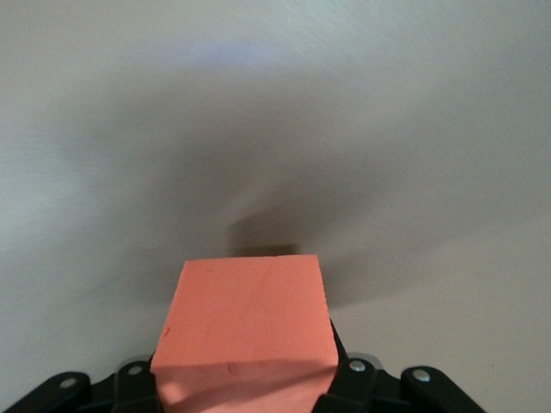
range to the surface at (x=192, y=244) = 177 mm
3D distance between the surface at (x=28, y=171) and the surface at (x=369, y=26) = 168 mm
the surface at (x=369, y=26) depth from viewpoint = 138 mm
the surface at (x=28, y=171) range from camera = 160 mm
viewer distance to the surface at (x=28, y=86) = 145 mm
